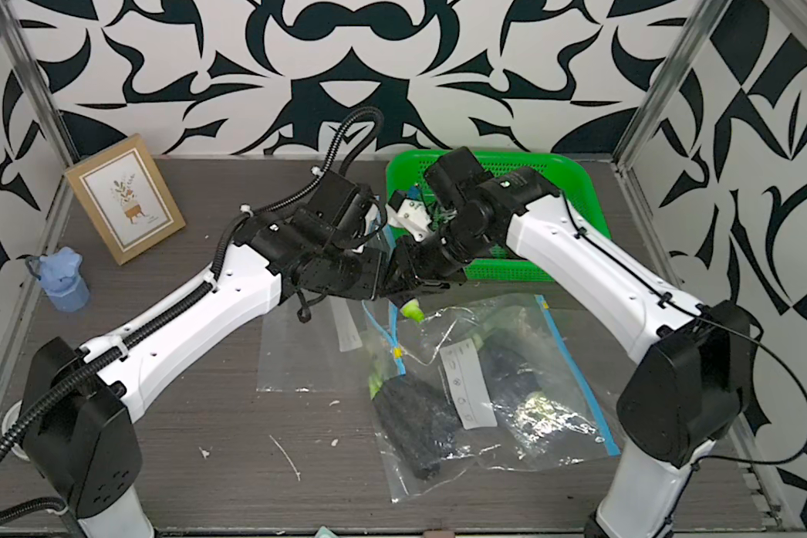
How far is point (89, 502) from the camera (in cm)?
45.4
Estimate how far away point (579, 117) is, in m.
1.20
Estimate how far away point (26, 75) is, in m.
1.08
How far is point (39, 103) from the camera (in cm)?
112.2
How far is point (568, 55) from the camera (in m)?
1.09
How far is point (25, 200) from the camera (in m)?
1.11
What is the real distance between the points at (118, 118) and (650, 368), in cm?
103.8
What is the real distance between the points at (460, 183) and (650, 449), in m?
0.32
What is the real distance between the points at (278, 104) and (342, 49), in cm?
17.7
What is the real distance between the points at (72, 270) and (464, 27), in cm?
76.8
